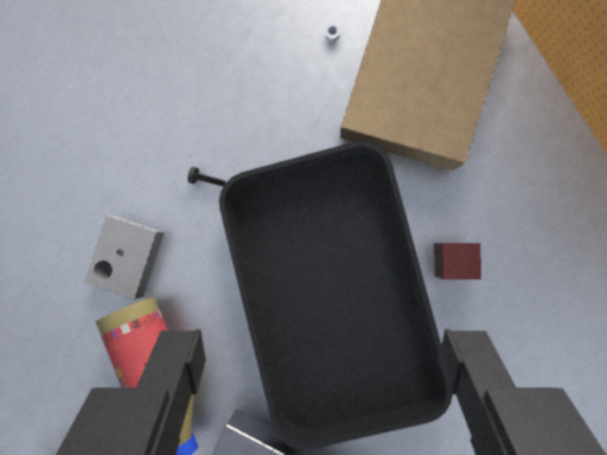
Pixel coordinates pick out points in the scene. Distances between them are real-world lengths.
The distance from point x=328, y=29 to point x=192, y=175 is 22.0 cm.
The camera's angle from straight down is 5°.
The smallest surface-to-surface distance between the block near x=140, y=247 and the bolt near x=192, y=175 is 6.2 cm.
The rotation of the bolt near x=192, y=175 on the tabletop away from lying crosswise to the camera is 15°.
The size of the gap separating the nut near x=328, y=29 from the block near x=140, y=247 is 28.1 cm.
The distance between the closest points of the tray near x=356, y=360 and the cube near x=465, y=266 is 1.9 cm.
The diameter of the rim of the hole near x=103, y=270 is 2.1 cm.
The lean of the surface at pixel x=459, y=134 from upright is 90°.
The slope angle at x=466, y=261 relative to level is 0°.
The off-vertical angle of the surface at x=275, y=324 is 90°.
